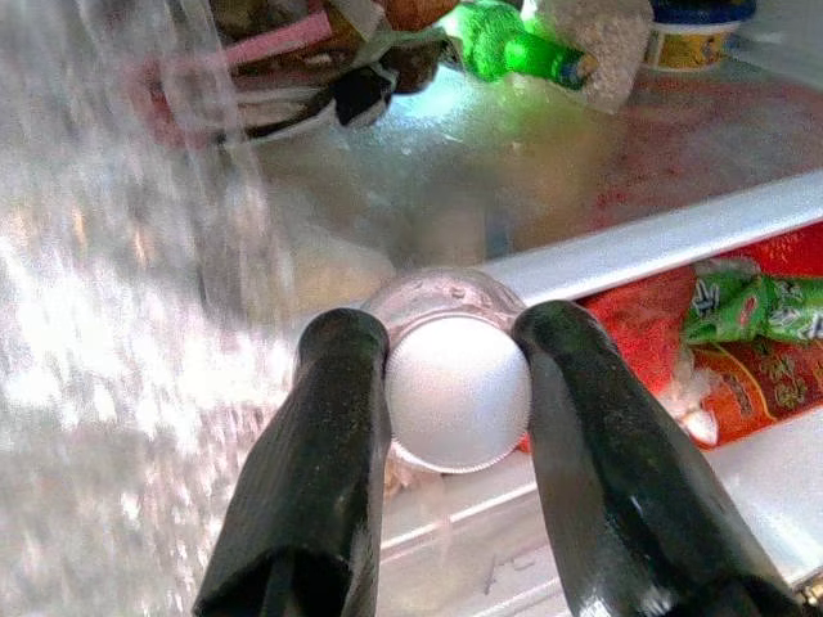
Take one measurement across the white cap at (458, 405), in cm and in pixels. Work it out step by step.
Actual size ≈ 2.8 cm
Edges: (458, 316), (458, 472)
Apparent size = 472 - 316 = 156 px
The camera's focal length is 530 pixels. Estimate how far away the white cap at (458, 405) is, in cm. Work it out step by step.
Depth = focal length · actual size / apparent size = 530 · 2.8 / 156 = 9.5 cm
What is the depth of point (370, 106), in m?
0.374
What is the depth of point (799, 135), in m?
0.391
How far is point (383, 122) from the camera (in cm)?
43.0
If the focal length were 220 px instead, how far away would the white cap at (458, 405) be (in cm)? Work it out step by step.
Depth = focal length · actual size / apparent size = 220 · 2.8 / 156 = 3.9 cm
